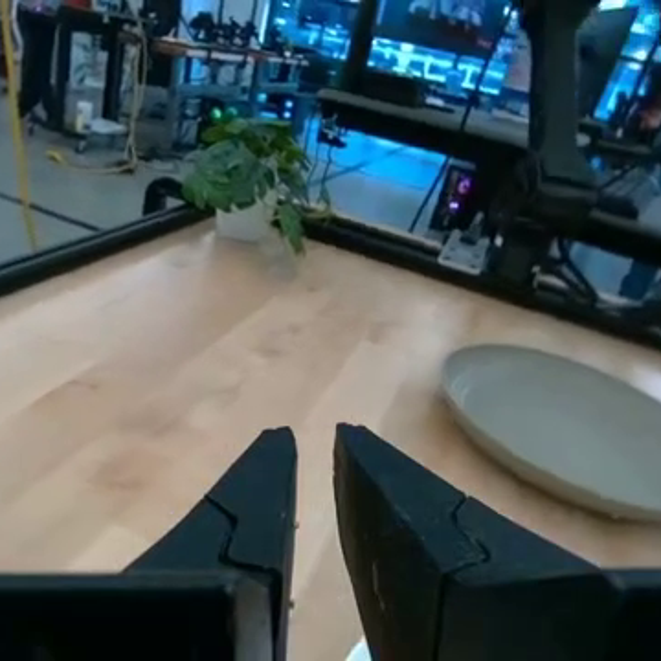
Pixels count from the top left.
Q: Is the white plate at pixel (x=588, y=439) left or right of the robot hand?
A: Right
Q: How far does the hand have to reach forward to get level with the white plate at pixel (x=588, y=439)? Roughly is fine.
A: About 28 cm
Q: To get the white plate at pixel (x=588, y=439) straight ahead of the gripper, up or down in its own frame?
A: Down
